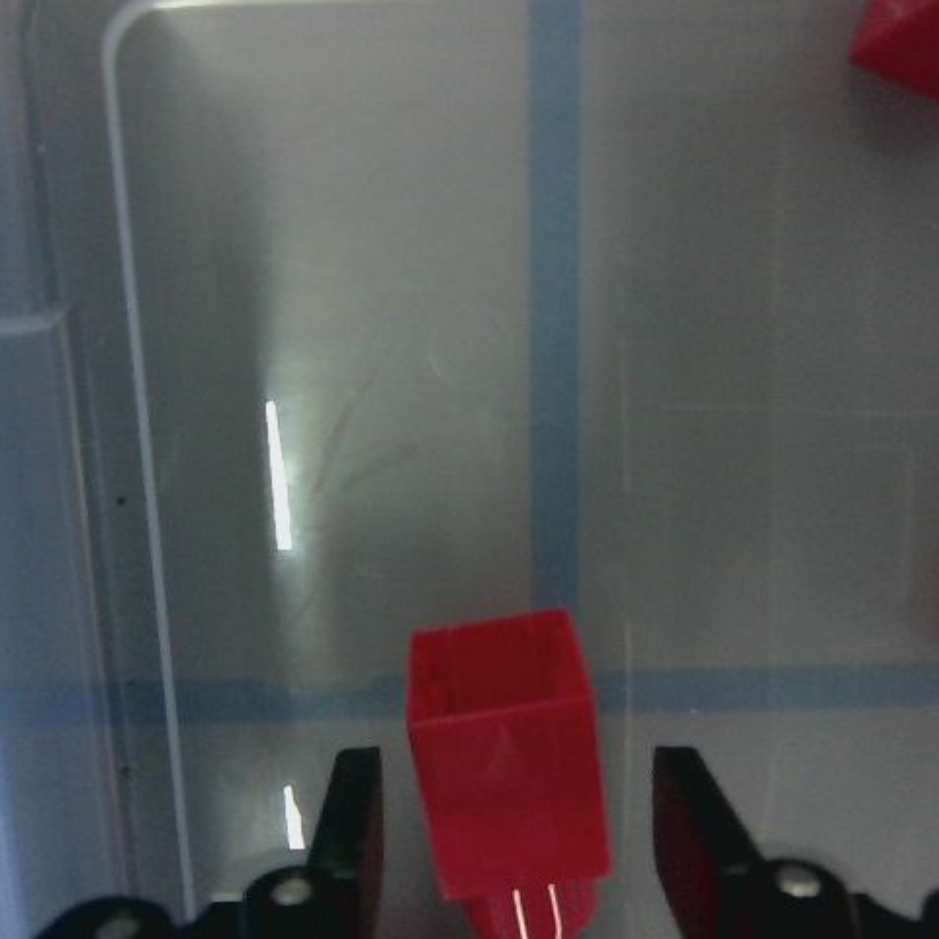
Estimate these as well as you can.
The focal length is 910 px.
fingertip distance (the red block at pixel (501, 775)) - 1.1 cm
